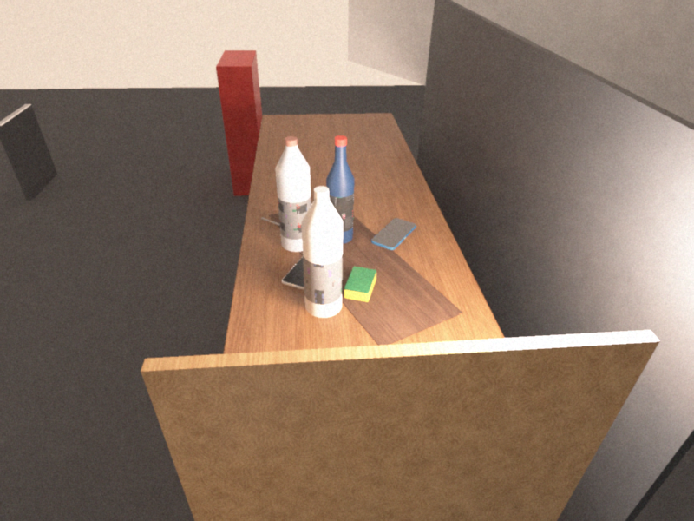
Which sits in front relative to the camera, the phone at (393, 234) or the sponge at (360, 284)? the sponge
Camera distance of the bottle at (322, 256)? 3.3 ft
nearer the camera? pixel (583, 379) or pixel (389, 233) pixel (583, 379)
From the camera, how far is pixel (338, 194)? 4.1 ft
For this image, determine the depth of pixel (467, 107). 5.5 ft
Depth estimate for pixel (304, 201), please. 4.0 ft
